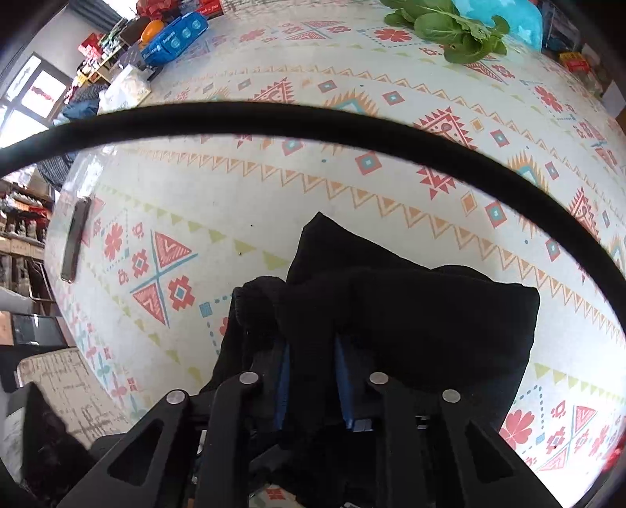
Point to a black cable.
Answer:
(313,121)

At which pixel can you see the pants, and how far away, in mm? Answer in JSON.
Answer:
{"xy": [411, 312], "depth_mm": 113}

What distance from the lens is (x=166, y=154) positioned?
25.3cm

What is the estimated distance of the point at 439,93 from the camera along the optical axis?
0.179 m

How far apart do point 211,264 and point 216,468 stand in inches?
7.36

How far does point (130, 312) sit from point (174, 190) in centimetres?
15.4

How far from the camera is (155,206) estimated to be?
0.240 meters

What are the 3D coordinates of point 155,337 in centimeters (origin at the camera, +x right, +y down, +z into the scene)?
(-16.3, 7.2, 21.3)

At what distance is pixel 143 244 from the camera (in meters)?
0.237

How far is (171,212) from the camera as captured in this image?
231 millimetres

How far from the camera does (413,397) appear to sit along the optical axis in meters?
0.063

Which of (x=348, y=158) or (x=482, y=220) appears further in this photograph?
(x=348, y=158)

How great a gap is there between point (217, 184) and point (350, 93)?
0.169 m

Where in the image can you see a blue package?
[174, 37]

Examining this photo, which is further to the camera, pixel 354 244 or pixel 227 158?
pixel 227 158

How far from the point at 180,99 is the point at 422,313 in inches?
16.82

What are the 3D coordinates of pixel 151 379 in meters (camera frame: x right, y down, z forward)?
(-0.176, 0.123, 0.209)

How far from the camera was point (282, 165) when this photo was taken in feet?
0.672

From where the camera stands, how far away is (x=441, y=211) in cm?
16.6

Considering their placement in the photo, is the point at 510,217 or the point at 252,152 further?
the point at 252,152
